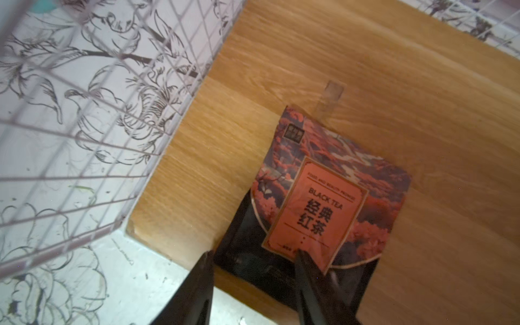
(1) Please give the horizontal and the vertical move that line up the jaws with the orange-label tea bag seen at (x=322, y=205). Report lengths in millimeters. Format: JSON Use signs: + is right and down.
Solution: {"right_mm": 35, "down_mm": -24}
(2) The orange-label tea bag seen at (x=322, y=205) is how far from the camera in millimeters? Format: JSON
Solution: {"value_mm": 97}
